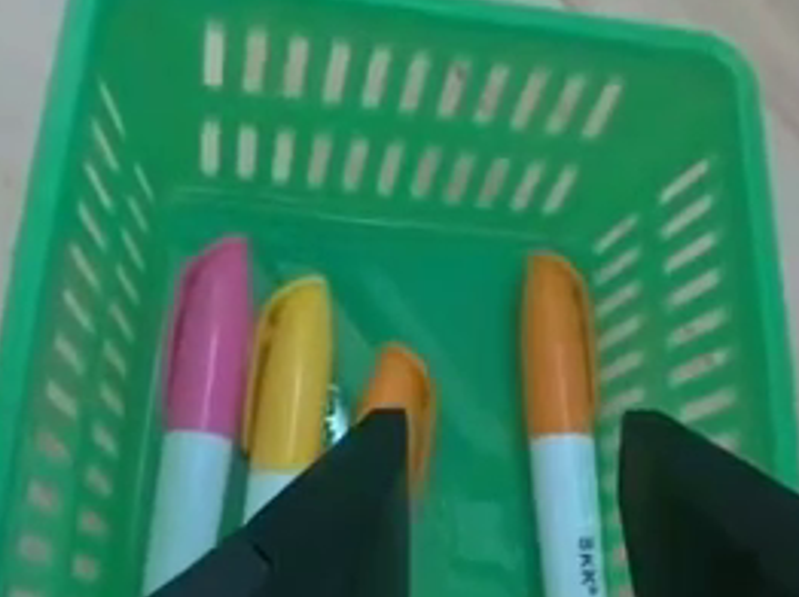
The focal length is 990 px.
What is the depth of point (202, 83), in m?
0.17
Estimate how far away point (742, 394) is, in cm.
15.4
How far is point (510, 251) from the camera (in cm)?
20.9
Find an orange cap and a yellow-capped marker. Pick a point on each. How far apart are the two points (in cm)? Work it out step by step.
Orange cap: at (556, 315), depth: about 19.5 cm
Yellow-capped marker: at (291, 330), depth: about 18.1 cm
Difference in the image plane: about 5.0 cm
Depth difference = 19.5 - 18.1 = 1.4 cm
Straight-line distance = sqrt(difference in the image plane^2 + depth difference^2) = sqrt(5.0^2 + 1.4^2) = 5.2 cm
